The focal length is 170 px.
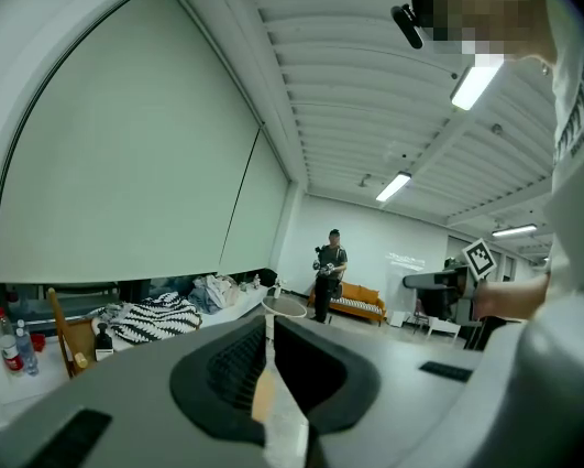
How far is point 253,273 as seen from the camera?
2971mm

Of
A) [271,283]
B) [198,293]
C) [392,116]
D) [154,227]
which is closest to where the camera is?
[154,227]

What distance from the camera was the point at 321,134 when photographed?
2346 millimetres

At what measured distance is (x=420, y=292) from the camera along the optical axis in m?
0.29

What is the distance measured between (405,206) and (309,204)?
2.61m

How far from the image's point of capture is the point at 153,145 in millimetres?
722

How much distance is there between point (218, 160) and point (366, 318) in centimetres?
431.8

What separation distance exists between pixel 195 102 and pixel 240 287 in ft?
7.69

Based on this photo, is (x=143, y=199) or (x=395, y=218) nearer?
(x=143, y=199)

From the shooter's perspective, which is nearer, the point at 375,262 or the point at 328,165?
the point at 328,165

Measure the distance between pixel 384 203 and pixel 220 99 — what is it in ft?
12.82

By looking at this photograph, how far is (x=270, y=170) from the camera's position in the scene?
8.051 ft

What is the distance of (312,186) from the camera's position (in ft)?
14.45

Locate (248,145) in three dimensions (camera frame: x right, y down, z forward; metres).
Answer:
(-0.484, -1.014, 1.728)

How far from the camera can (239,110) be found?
1.40 meters

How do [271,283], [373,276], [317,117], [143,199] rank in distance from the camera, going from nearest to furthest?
[143,199]
[317,117]
[271,283]
[373,276]

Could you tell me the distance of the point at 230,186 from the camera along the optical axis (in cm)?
160.3

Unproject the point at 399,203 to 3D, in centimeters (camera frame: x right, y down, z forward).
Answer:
(284.2, -80.6, 402.4)

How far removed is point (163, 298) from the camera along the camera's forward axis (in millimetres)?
738

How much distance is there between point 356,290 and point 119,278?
4.28 metres

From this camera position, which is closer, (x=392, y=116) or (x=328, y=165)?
(x=392, y=116)

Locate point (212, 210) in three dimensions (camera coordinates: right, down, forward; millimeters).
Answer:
(-728, -218, 1421)

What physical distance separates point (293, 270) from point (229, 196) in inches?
119.31
